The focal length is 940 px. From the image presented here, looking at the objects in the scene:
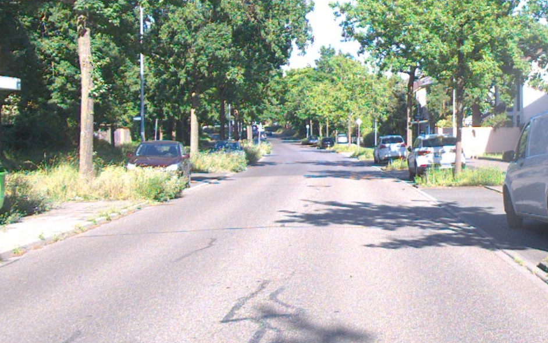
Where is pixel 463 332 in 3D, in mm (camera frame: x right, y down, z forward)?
(1500, 1225, 7390)

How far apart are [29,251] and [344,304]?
7284 mm

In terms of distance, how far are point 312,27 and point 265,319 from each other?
40.5 m

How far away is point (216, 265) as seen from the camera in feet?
37.8

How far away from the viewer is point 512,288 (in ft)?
31.4

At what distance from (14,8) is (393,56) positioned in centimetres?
2046

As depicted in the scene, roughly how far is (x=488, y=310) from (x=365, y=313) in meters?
1.13

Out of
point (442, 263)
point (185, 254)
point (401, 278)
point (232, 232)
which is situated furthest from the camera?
point (232, 232)

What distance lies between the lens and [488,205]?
20650mm

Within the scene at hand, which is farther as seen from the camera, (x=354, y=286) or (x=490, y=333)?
(x=354, y=286)

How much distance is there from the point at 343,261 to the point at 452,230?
454 centimetres

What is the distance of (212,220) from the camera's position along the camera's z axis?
60.6ft

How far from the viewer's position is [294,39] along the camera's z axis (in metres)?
46.6

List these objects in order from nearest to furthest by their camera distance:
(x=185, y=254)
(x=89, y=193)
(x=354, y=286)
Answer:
1. (x=354, y=286)
2. (x=185, y=254)
3. (x=89, y=193)

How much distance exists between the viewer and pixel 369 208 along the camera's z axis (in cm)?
2037

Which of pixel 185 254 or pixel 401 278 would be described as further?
pixel 185 254

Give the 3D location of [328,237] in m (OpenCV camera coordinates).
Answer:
(0.84, 0.97, 14.40)

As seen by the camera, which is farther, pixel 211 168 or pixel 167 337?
pixel 211 168

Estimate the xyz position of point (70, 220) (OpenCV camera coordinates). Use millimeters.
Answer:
(-3906, 886, 18826)

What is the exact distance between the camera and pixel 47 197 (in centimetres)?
2137

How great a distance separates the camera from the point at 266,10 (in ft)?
143

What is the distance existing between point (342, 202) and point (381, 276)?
11835 mm

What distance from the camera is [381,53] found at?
146 feet
